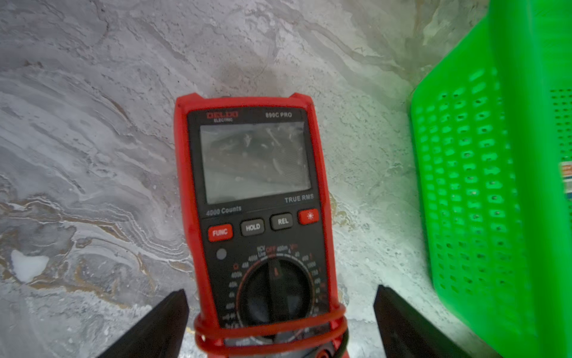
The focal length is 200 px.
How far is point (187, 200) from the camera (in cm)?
9.6
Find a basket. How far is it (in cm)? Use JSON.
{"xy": [491, 102], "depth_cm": 10.2}
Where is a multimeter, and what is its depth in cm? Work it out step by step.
Position in the image: (255, 195)
Opposite edges: (185, 233), (330, 218)
Span in the image = sqrt((330 - 185)^2 + (233 - 218)^2) = 146 px
Physical span: about 7.5 cm
Distance from the camera = focal length * physical span / span in the image = 200 * 7.5 / 146 = 10.3 cm
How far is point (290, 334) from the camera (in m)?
0.093
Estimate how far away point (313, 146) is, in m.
0.114
